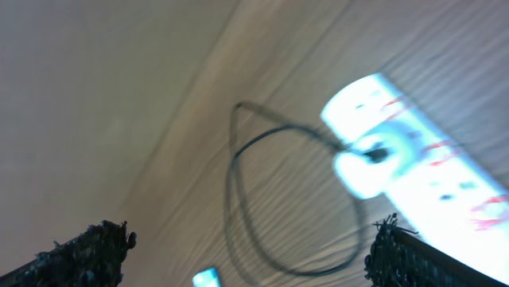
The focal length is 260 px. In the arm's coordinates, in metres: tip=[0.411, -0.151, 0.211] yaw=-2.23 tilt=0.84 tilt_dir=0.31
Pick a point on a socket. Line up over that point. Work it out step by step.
Socket: at (429, 175)
Going straight down, the gripper lands at: (386, 186)
Offset right in the picture ~ 0.027 m
Offset up in the picture ~ 0.009 m
Picture right, in the arm's axes = (cos(yaw), sin(yaw)) = (cos(-2.23), sin(-2.23)) = (-0.612, -0.790)
Picture up, in the arm's axes = (-sin(yaw), cos(yaw)) = (0.790, -0.612)
Move = offset right * picture right + offset up * picture up = 0.027 * (-0.612, -0.790) + 0.009 * (0.790, -0.612) = (-0.009, -0.027) m
Goal = tip + move = (0.411, -0.151) + (-0.009, -0.027) = (0.402, -0.178) m
Distance to move = sqrt((-0.009)**2 + (-0.027)**2) = 0.028 m
Already lined up (within 0.02 m)? 0.028 >= 0.02, so no
